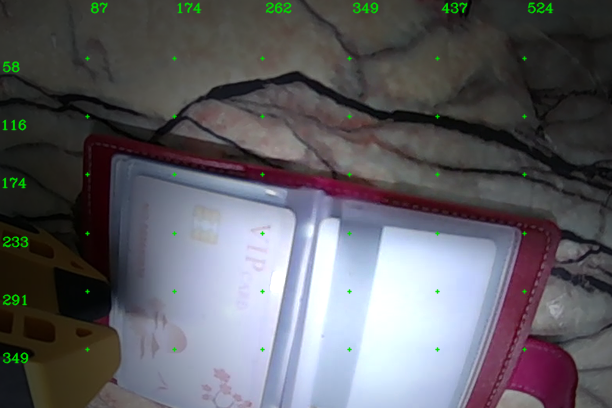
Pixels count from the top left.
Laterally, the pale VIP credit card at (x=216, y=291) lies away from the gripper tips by 1.2cm left.
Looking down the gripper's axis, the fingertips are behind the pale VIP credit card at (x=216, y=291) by 6.6cm.
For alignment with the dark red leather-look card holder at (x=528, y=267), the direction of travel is right.
